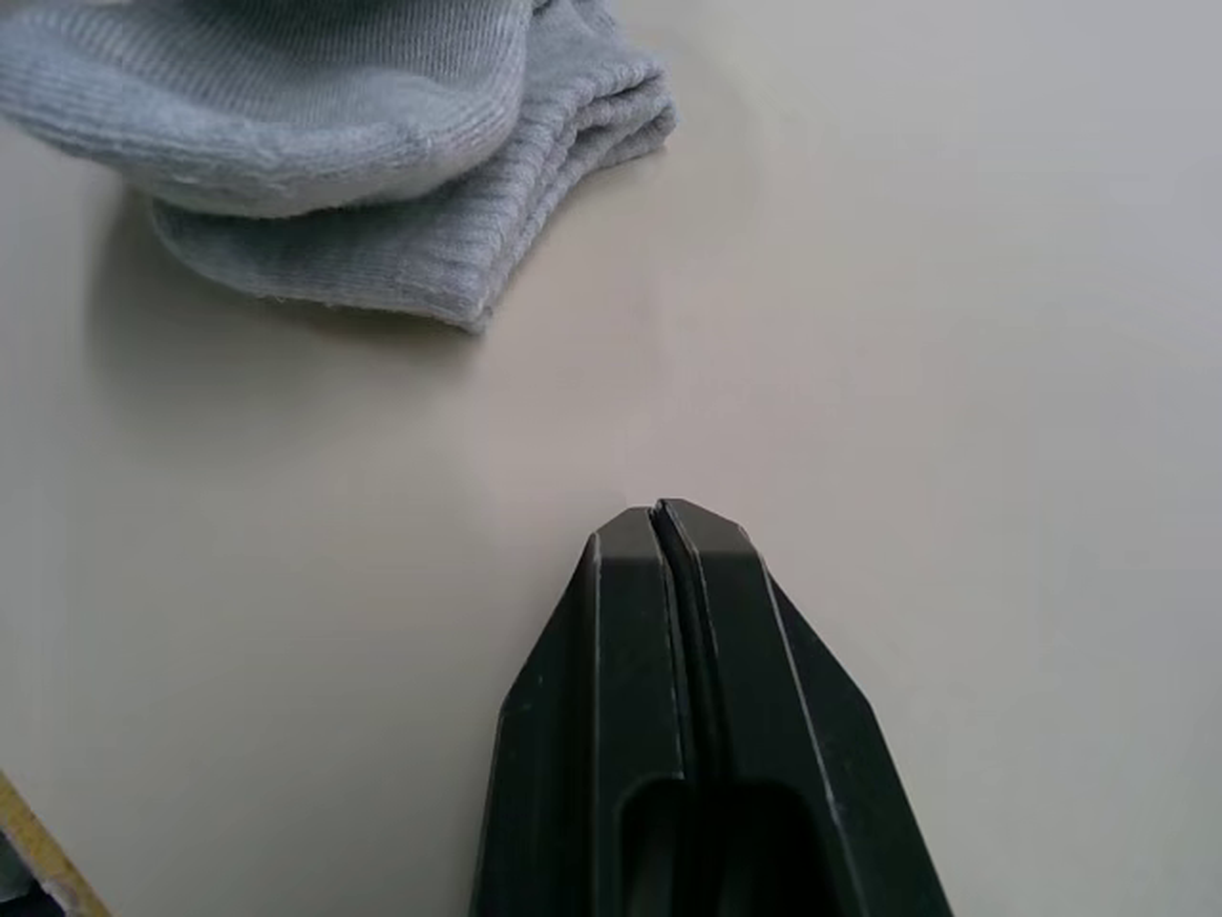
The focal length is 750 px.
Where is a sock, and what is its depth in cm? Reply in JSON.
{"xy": [434, 256], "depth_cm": 11.3}
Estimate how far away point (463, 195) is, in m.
0.116
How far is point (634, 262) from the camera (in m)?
0.134
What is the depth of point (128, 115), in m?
0.086
